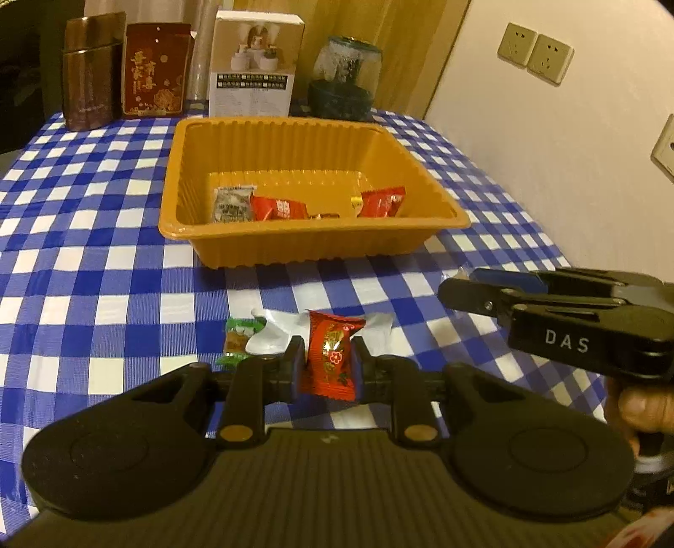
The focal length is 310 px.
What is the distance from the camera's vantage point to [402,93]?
663 millimetres

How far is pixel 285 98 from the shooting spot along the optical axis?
0.46 m

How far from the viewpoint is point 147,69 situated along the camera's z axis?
1.173 feet

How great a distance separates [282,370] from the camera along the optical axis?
101 millimetres

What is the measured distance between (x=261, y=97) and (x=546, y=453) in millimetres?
526

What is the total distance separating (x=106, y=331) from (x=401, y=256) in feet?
0.94

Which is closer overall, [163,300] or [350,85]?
[163,300]

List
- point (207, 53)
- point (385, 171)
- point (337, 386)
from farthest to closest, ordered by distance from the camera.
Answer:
point (207, 53) > point (385, 171) > point (337, 386)

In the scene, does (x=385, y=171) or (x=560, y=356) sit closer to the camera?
(x=560, y=356)

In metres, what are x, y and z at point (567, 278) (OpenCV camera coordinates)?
(0.153, 0.007, 0.158)

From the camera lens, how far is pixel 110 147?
343 millimetres

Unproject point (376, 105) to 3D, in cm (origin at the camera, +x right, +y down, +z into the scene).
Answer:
(11.3, -38.2, 67.1)

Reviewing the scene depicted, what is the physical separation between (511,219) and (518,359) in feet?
0.98

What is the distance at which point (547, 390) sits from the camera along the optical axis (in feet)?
0.79

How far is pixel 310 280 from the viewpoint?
27.5 cm

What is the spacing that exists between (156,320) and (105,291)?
56mm

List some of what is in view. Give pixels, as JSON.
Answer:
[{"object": "brown tin", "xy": [89, 72]}]

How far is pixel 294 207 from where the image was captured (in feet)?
0.98
